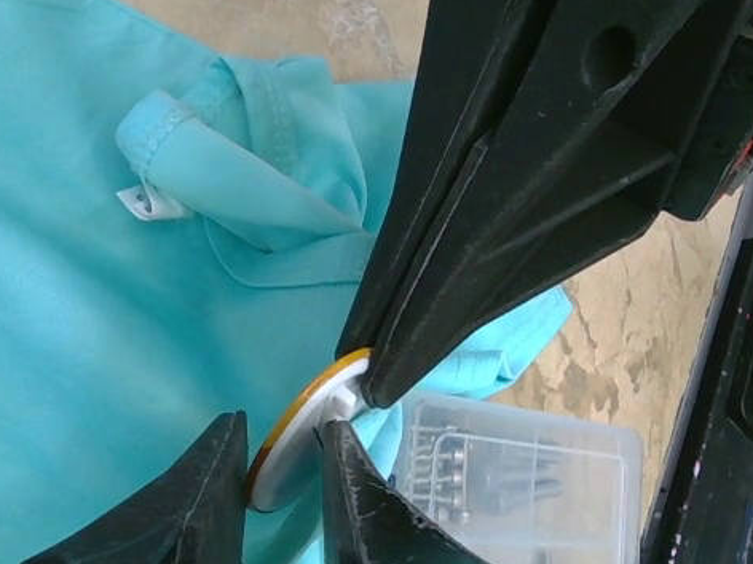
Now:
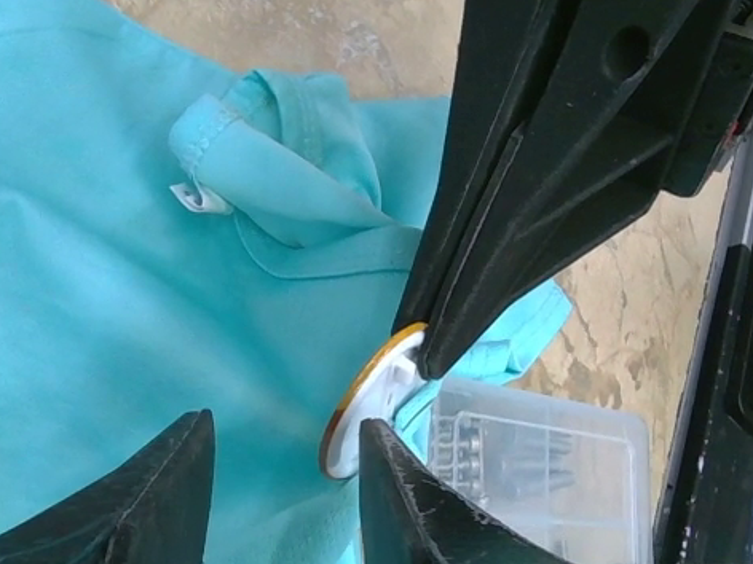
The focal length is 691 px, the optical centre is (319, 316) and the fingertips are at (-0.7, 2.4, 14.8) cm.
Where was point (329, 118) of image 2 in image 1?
[304, 109]
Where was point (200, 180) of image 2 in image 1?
[152, 184]
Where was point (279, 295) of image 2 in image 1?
[246, 305]
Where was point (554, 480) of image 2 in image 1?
[540, 490]
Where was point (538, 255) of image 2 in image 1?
[512, 276]
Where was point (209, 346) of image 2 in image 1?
[163, 362]
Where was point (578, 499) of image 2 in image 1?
[565, 508]
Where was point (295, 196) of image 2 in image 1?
[252, 202]
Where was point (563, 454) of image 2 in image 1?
[552, 464]
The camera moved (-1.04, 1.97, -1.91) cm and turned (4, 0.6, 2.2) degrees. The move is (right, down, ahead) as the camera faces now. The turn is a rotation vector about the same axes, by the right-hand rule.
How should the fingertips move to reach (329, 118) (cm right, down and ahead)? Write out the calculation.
Match in image 1: (304, 109)
Lens distortion: small
Corrected for the turn = (304, 109) rotated by (-4, -0.6, -2.2) degrees = (290, 161)
Shift in y = 161 - 118 = 43 px
Pixels from centre = 161 - 316 = -155 px
Depth = (focal length × move down - pixels from centre × move ahead) / shift = (691 × 1.97 - (-155) × (-1.91)) / 43 = (1361.27 - 296.05) / 43 = 1065.22 / 43 = 24.8 cm
Right of the camera = (x - centre x) × depth / focal length = (329 - 319) × 24.8 / 691 = 0.4 cm
Down from the camera = (y - centre y) × depth / focal length = (118 - 316) × 24.8 / 691 = -7.1 cm
Offset = (right, down, depth) - fingertips = (0.4, -7.1, 24.8) - (-0.7, 2.4, 14.8) = (1.1, -9.5, 10.0) cm
Would closing now pinch that exact spot? no
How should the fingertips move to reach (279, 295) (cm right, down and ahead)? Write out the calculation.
Match in image 1: (246, 305)
Lens distortion: small
Corrected for the turn = (246, 305) rotated by (-4, -0.6, -2.2) degrees = (239, 356)
Shift in y = 356 - 295 = 61 px
Pixels from centre = 356 - 316 = 40 px
Depth = (focal length × move down - pixels from centre × move ahead) / shift = (691 × 1.97 - 40 × (-1.91)) / 61 = (1361.27 - (-76.4)) / 61 = 1437.67 / 61 = 23.6 cm
Right of the camera = (x - centre x) × depth / focal length = (279 - 319) × 23.6 / 691 = -1.4 cm
Down from the camera = (y - centre y) × depth / focal length = (295 - 316) × 23.6 / 691 = -0.7 cm
Offset = (right, down, depth) - fingertips = (-1.4, -0.7, 23.6) - (-0.7, 2.4, 14.8) = (-0.7, -3.1, 8.8) cm
Would closing now pinch that exact spot? no
